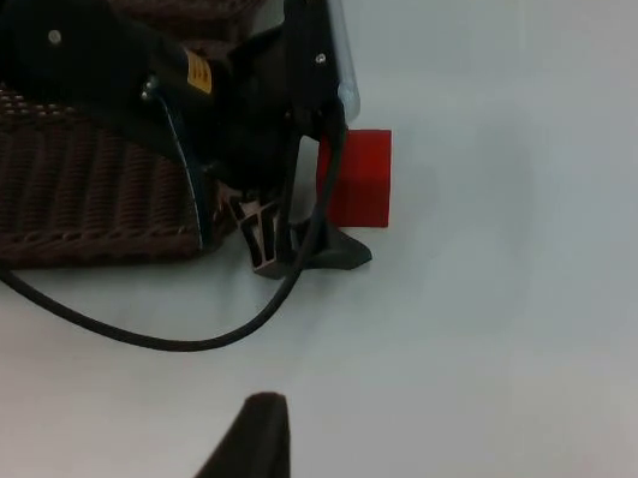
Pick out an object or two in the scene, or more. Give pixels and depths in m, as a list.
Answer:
- red cube [361,180]: 0.473 m

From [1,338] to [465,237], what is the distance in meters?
0.307

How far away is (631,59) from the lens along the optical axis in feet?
2.032

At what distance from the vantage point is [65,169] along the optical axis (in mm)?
542

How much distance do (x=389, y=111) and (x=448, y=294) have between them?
0.187 m

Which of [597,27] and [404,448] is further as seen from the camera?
[597,27]

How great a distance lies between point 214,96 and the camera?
0.377 meters

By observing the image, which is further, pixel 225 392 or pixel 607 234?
pixel 607 234

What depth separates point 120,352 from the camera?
1.476 ft

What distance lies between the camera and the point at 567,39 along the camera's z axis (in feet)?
2.110

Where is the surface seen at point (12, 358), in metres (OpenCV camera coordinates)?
(-0.187, 0.073, 0.451)

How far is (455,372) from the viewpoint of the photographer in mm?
430

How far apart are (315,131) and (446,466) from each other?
0.630 ft

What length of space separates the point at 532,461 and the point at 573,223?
18.0cm

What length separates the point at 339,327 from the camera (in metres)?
0.455

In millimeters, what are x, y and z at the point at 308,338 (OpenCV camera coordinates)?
(-7, 61, 451)

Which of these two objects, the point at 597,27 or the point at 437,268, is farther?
the point at 597,27

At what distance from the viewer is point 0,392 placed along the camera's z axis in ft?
1.431
